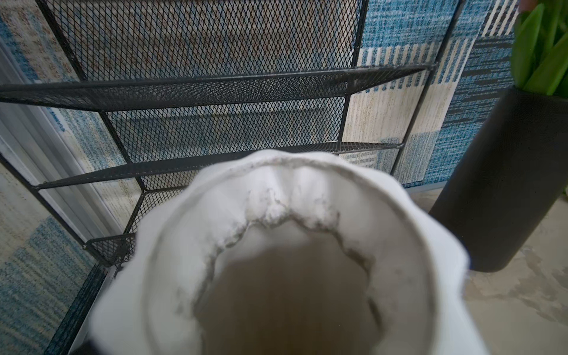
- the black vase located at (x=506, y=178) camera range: 20.8 cm
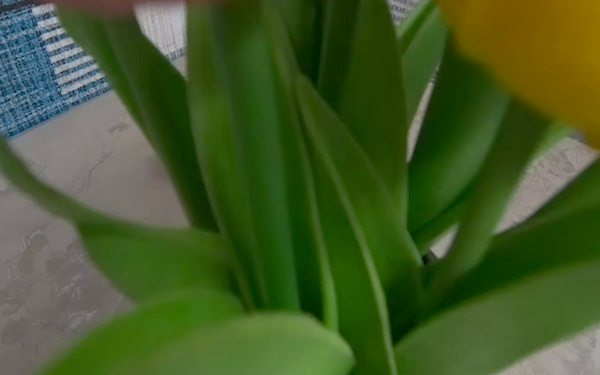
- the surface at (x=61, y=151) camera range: 45.9 cm
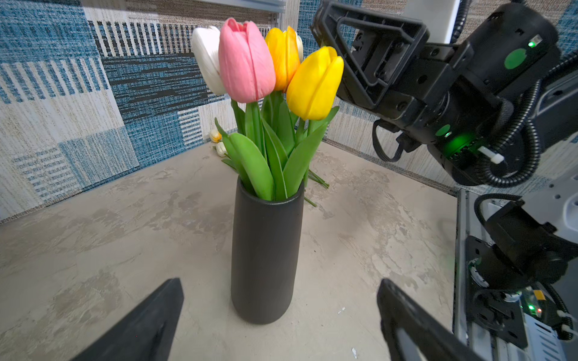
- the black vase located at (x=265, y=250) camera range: 20.9 cm
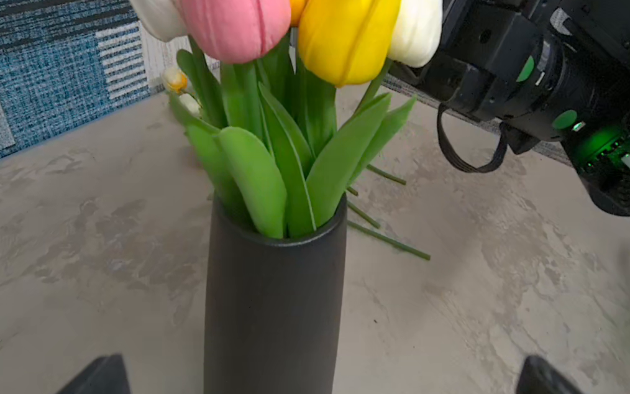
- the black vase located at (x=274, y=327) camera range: 22.4 cm
